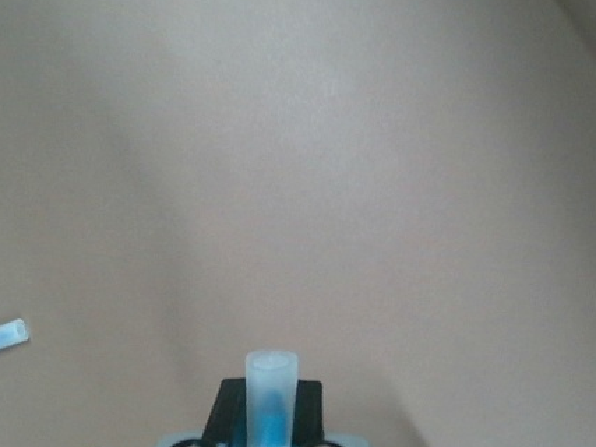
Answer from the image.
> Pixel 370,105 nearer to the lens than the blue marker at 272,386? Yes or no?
no
